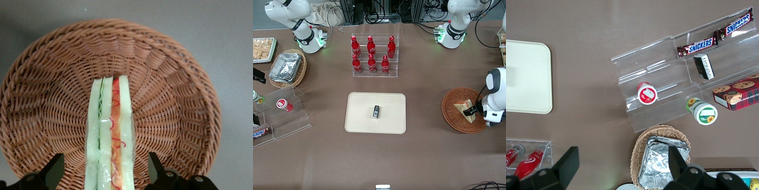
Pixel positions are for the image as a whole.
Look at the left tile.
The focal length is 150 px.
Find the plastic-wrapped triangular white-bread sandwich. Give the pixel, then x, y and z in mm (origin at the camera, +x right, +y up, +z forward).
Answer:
(109, 134), at (-19, -39, 160)

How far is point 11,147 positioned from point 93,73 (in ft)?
0.500

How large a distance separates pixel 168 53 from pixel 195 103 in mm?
77

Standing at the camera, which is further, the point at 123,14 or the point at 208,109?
the point at 123,14

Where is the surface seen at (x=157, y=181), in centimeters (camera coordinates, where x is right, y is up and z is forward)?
(1.9, -5.4, 9.9)

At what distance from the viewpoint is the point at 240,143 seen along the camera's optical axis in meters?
0.264

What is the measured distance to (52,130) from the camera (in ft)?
0.798

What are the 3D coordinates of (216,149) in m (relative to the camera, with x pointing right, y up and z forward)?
(0.117, -0.069, 0.200)

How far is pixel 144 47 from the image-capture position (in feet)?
0.597

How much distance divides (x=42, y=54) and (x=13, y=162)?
0.158m

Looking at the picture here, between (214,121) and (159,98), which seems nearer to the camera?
(214,121)

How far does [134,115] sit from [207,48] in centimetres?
14.5

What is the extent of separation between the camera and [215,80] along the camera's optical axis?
9.23 inches

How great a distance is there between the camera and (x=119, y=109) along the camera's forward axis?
6.72 inches

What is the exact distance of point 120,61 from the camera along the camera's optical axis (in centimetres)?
21.4

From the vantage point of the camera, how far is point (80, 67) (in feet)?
0.717

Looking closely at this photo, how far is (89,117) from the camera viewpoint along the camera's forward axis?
0.579 ft

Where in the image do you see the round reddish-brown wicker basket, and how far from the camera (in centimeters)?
[177,91], 21.6 centimeters

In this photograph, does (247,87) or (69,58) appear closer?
(69,58)
